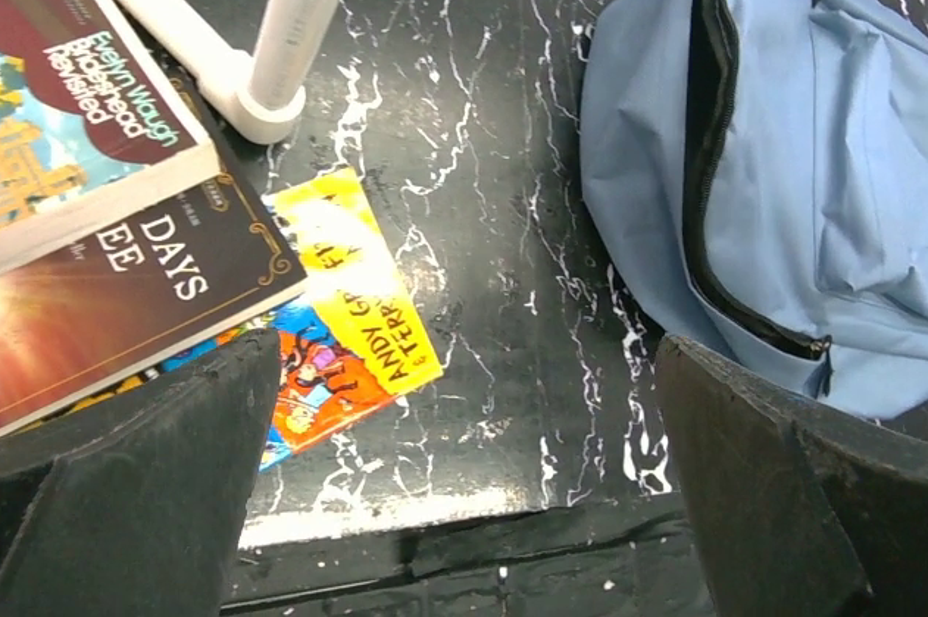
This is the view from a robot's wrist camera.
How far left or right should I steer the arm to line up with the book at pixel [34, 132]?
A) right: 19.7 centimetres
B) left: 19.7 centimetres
B)
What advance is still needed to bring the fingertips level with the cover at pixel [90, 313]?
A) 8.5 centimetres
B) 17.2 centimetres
A)
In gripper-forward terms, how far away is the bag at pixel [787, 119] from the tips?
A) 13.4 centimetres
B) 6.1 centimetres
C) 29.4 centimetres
C)
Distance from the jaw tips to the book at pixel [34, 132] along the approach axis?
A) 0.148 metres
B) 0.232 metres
A)
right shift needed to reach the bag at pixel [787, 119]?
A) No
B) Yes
B)
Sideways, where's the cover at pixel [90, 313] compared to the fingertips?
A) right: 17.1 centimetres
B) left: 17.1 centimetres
B)
